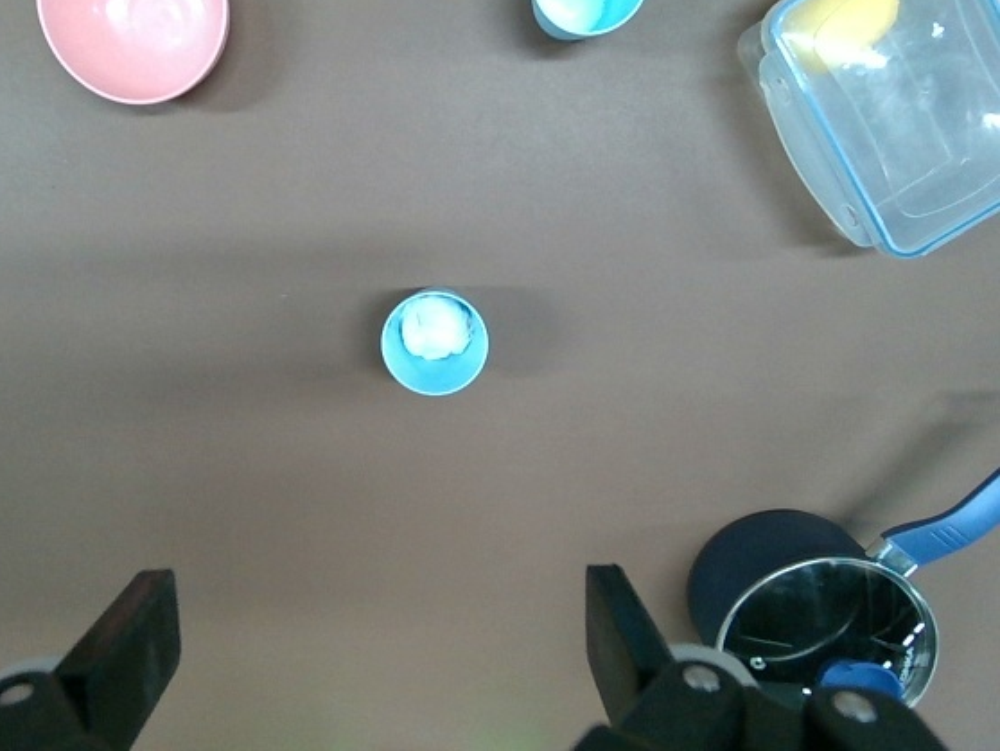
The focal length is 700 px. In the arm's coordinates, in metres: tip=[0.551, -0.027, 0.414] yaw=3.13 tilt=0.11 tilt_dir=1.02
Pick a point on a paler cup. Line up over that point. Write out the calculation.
Paler cup: at (435, 344)
Going straight down, the gripper lands at: (439, 294)
Gap right in the picture ≈ -0.004 m
Gap up in the picture ≈ -0.040 m
Picture right, in the arm's axes = (cos(yaw), sin(yaw)) = (cos(3.13), sin(3.13)) = (-1.000, 0.012)
Picture up, in the arm's axes = (-sin(yaw), cos(yaw)) = (-0.012, -1.000)
Move = gap right × picture right + gap up × picture up = -0.004 × (-1.000, 0.012) + (-0.040) × (-0.012, -1.000) = (0.004, 0.040) m
Target = tip + move = (0.551, -0.027) + (0.004, 0.040) = (0.555, 0.013) m
Length of the move = √(0.004² + 0.040²) = 0.040 m
Lined up before moving (within 0.02 m)? 0.040 ≥ 0.02, so no
